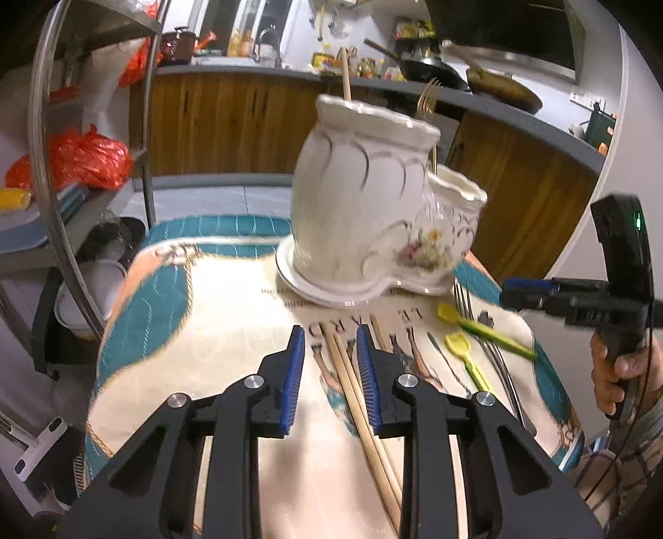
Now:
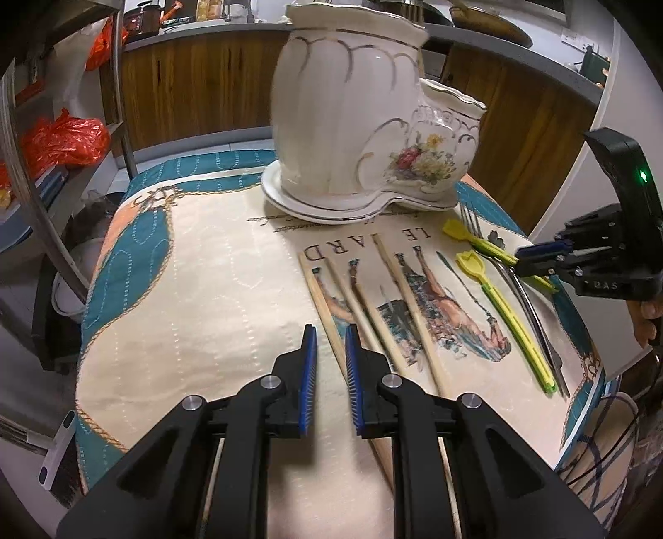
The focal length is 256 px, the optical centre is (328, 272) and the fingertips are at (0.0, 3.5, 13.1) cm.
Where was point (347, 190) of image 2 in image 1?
[352, 279]
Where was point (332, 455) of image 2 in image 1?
[318, 497]
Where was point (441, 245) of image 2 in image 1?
[432, 326]
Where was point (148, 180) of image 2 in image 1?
[170, 232]
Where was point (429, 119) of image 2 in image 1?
[432, 215]
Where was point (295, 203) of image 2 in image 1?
[304, 283]
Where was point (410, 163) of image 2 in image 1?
[411, 254]
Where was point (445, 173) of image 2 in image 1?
[442, 263]
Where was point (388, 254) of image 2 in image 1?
[382, 335]
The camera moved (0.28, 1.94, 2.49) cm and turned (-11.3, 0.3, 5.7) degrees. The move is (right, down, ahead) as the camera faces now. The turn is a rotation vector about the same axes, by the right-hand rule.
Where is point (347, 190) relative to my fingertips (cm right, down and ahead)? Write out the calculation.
Same point in image 1: (352, 279)
Lens distortion: too large to triangulate
Estimated depth ≈ 16.1 cm
Right of the camera = (x − centre x) × depth / focal length = (347 − 328) × 16.1 / 256 = 1.2 cm
Down from the camera = (y − centre y) × depth / focal length = (190 − 272) × 16.1 / 256 = -5.2 cm
From the fingertips = (right, down, depth) − fingertips = (1.2, -5.2, 16.1) − (0.0, 3.5, 13.1) = (1.2, -8.7, 3.0) cm
If I closed now, would that point be between the fingertips? no
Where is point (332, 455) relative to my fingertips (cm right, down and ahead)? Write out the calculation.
Same point in image 1: (318, 497)
Lens distortion: too large to triangulate
Estimated depth ≈ 9.2 cm
Right of the camera ≈ 0.2 cm
Down from the camera ≈ 8.2 cm
From the fingertips = (right, down, depth) − fingertips = (0.2, 8.2, 9.2) − (0.0, 3.5, 13.1) = (0.2, 4.7, -3.9) cm
If I closed now, would that point be between the fingertips? no
